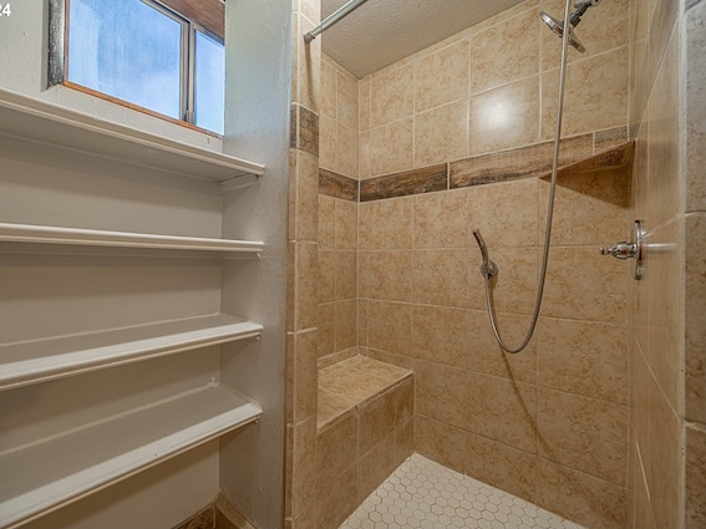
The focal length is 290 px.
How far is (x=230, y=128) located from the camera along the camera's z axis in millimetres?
1104

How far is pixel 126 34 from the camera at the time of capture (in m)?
1.01

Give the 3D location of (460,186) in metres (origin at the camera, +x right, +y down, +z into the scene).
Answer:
(0.54, -0.39, 1.45)

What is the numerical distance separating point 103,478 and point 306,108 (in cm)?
112

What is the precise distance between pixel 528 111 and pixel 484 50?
393mm

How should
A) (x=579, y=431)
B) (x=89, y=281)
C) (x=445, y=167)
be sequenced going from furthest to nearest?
(x=445, y=167), (x=579, y=431), (x=89, y=281)

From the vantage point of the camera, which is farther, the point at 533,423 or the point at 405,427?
the point at 405,427

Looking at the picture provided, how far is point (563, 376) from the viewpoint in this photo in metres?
1.19

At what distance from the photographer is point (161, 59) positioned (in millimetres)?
1095

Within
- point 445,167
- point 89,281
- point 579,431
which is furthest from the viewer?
point 445,167

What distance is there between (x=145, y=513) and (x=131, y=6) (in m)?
1.73

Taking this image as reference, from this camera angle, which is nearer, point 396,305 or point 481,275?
point 481,275

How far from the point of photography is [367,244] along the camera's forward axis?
71.1 inches

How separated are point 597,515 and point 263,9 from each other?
2226 mm

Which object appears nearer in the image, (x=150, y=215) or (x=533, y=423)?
(x=150, y=215)

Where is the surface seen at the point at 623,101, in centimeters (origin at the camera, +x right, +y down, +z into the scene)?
(102, -61, 109)

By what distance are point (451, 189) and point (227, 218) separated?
42.2 inches

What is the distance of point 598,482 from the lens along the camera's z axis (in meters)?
1.12

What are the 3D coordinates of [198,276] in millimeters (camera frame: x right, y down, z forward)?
(-573, 46, 1076)

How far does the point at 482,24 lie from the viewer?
1394 millimetres

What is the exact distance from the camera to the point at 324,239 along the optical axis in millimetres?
1652

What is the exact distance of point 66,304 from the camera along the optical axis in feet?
2.64

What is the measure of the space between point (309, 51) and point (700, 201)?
1010mm
